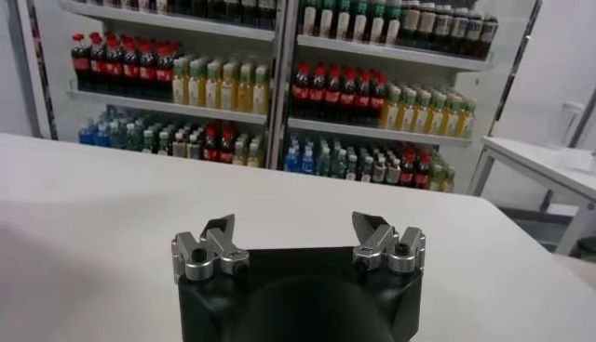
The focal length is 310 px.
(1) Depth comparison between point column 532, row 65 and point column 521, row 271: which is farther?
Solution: point column 532, row 65
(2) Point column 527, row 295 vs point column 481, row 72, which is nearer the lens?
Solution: point column 527, row 295
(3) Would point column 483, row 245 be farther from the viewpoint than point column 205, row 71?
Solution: no
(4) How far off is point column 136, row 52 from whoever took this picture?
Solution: 1.33 metres
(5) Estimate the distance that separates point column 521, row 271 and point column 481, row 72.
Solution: 1.26 metres
